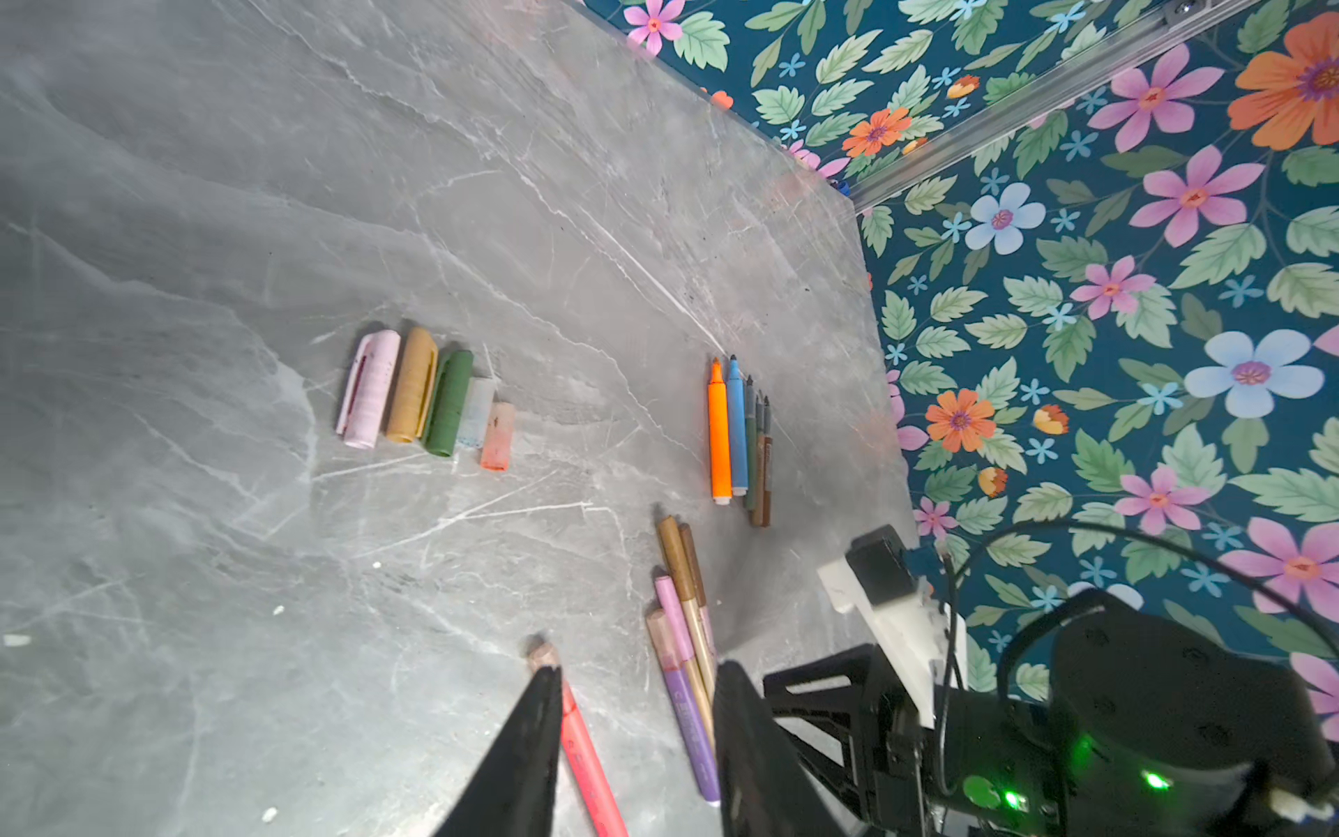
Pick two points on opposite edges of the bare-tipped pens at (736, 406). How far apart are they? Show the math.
Physical size ≈ 12.4 cm
Edge pixels: (734, 355), (741, 496)
Size in pixels = sqrt((741 - 734)^2 + (496 - 355)^2) = 141 px
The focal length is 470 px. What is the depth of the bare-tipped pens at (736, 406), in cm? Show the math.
Depth = focal length * physical size / size in pixels = 470 * 12.4 / 141 = 41.3 cm
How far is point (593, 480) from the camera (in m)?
0.323
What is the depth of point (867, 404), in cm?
65.0
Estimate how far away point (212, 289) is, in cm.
20.7
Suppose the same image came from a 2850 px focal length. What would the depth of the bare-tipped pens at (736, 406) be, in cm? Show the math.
Depth = focal length * physical size / size in pixels = 2850 * 12.4 / 141 = 250.6 cm
